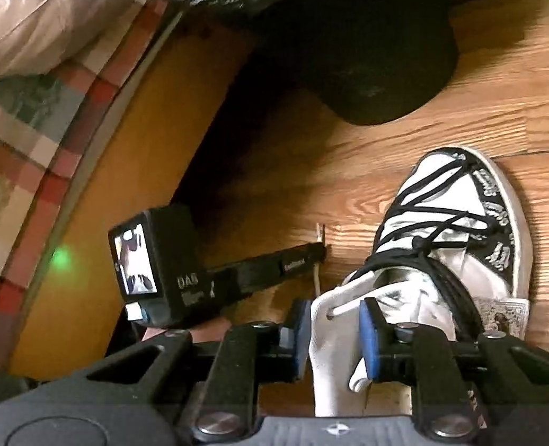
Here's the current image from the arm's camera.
Prompt: Quick one: depth of point (490, 133)?
Response: 32.7 cm

Prompt: Is it the case that point (122, 30) is closer to the camera than point (6, 192)? Return a boolean.
Response: false

Prompt: Where along the depth axis is point (489, 162), counting from the camera?
Response: 26.4 cm

